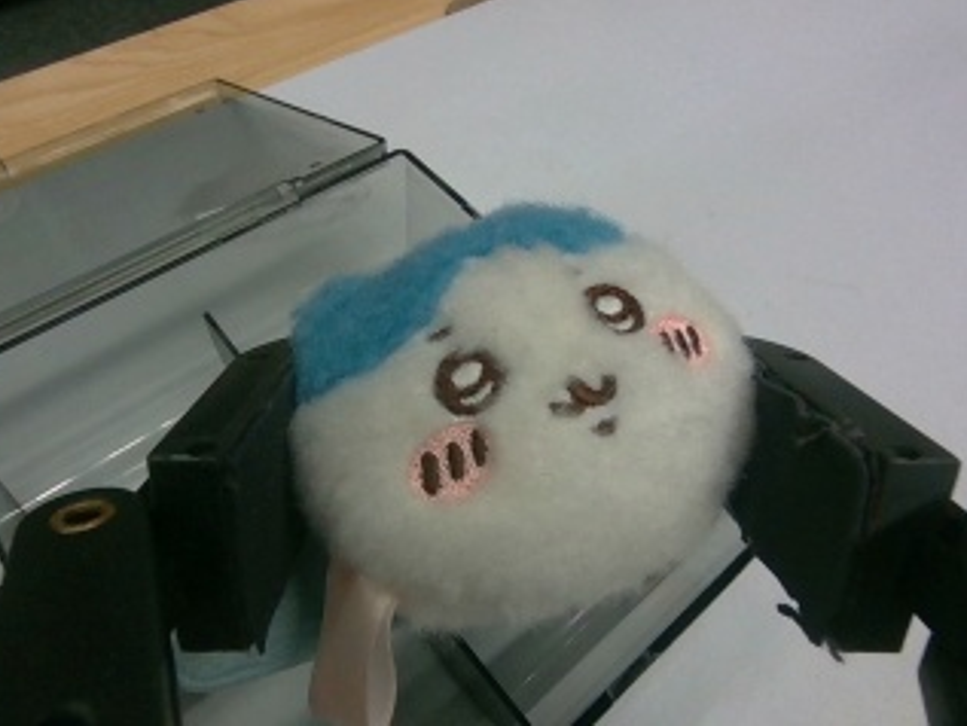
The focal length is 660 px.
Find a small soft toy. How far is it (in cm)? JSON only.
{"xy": [523, 416], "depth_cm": 6.5}
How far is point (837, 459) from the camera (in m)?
0.07
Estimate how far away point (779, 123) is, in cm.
26.2
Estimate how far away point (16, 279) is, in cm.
19.8
